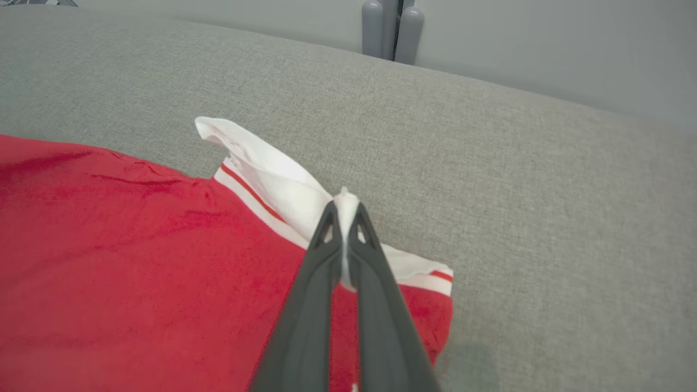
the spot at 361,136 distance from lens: 0.199 meters.
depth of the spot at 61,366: 0.138 meters.
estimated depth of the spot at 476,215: 0.172 meters.
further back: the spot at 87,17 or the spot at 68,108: The spot at 87,17.
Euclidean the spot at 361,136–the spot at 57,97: 0.289 meters.
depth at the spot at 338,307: 0.146 meters.
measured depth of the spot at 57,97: 0.233 meters.
